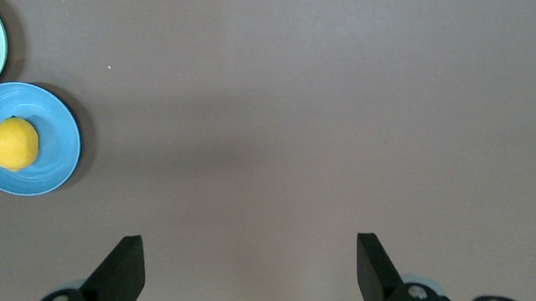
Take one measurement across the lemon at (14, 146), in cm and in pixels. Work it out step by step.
Real size: about 8.7 cm
Opposite edges: (14, 117), (14, 170)
Size in the image = 170 - 117 = 53 px
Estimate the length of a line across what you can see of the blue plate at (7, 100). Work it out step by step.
Real size: about 19.6 cm
Opposite edges: (26, 83), (26, 194)
Size in the image = 194 - 83 = 111 px
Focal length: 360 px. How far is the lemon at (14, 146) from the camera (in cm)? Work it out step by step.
Depth = focal length * real size / size in the image = 360 * 8.7 / 53 = 59.1 cm
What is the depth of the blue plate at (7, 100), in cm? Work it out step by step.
Depth = focal length * real size / size in the image = 360 * 19.6 / 111 = 63.6 cm
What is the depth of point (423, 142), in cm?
63.0
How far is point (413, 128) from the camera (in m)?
0.626
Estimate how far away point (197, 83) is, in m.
0.615
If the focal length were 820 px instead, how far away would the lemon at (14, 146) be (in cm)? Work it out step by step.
Depth = focal length * real size / size in the image = 820 * 8.7 / 53 = 134.6 cm
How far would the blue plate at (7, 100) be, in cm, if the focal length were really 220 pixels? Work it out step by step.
Depth = focal length * real size / size in the image = 220 * 19.6 / 111 = 38.8 cm
